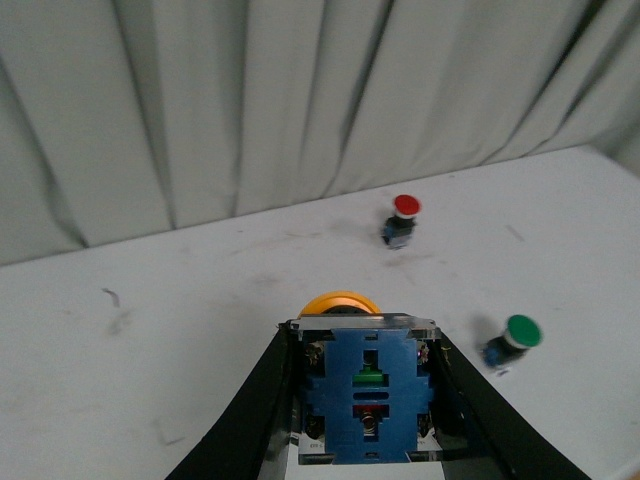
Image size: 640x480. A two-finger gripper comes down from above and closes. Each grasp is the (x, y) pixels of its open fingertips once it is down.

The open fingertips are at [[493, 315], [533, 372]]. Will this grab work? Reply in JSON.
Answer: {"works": true}

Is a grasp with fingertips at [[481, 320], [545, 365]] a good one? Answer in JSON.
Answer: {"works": true}

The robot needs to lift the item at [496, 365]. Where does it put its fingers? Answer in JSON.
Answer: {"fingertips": [[490, 323], [535, 362]]}

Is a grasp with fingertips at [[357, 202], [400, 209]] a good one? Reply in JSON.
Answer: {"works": false, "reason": "finger_hits_object"}

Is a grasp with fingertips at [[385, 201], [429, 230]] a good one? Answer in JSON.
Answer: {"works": true}

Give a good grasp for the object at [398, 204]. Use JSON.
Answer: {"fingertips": [[382, 212], [421, 225]]}

